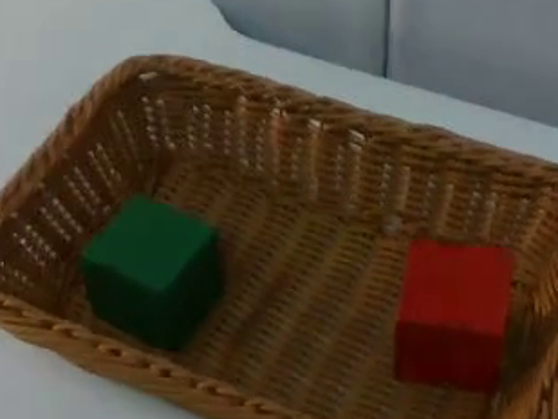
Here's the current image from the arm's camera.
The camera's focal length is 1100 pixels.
<question>For this image, determine the depth of the basket at column 259, row 418. Round it. Use a full sentence.</question>
<answer>The scene depth at the basket at column 259, row 418 is 18in.</answer>
<question>Estimate the camera's range to the spot at pixel column 232, row 217. Round it. Use a full sentence.</question>
<answer>Relative to the camera, the spot at pixel column 232, row 217 sits at a depth of 24in.</answer>
<question>Is the spot at pixel column 22, row 324 further away from the camera than the spot at pixel column 46, row 105? Yes or no?</question>
<answer>no</answer>
<question>Which is closer to the camera if you compare the spot at pixel column 69, row 190 and the spot at pixel column 401, row 342? Use a full sentence.</question>
<answer>Of the spot at pixel column 69, row 190 and the spot at pixel column 401, row 342, nearest the camera position is the spot at pixel column 401, row 342.</answer>
<question>Need depth of the spot at pixel column 483, row 241 from the camera. Round it. Use a full sentence.</question>
<answer>Measured from the camera, the spot at pixel column 483, row 241 is 23in away.</answer>
<question>Less than 50in from the camera: is that where the spot at pixel column 448, row 203 is? Yes or no?</question>
<answer>yes</answer>
<question>Measure how far the spot at pixel column 401, row 342 and the basket at column 259, row 418 are from each other. Round it. Use a full sentence.</question>
<answer>The segment joining the spot at pixel column 401, row 342 and the basket at column 259, row 418 has a length of 3in.</answer>
